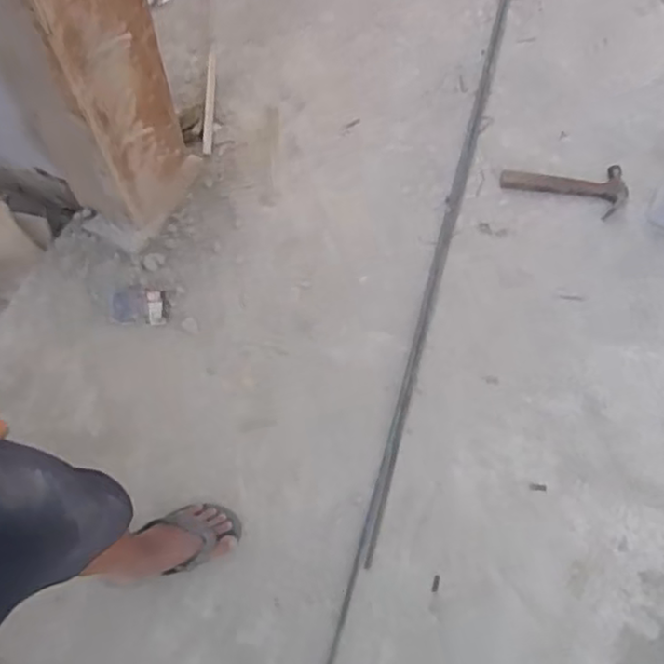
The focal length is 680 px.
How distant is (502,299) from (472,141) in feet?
1.38

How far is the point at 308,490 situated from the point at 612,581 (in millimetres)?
593

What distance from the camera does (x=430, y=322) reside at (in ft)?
4.78

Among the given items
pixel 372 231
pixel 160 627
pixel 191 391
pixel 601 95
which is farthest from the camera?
pixel 601 95

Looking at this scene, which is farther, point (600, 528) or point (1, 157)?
point (1, 157)

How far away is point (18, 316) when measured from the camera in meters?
1.48

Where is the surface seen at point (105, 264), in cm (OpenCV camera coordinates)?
(-50.9, -15.2, 151.8)

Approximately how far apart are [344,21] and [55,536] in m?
1.63

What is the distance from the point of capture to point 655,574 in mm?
1288

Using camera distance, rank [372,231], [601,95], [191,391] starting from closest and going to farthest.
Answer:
[191,391] → [372,231] → [601,95]

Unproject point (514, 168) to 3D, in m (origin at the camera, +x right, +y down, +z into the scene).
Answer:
(0.435, -0.393, 1.645)

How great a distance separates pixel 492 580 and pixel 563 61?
1.35m

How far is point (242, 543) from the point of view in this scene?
127.6 centimetres

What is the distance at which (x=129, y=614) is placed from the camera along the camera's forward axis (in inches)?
47.87

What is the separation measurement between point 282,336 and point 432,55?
891mm

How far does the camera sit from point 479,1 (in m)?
1.89

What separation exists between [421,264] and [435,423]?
35.4 cm

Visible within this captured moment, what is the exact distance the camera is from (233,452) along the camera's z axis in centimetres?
135.5

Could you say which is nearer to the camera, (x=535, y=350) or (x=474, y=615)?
(x=474, y=615)

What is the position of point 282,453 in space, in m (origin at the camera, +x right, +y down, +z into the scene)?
(-0.100, 0.242, 1.349)

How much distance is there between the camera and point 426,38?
1.84m

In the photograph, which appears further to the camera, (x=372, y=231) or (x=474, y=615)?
(x=372, y=231)

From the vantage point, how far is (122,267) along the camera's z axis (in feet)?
4.95
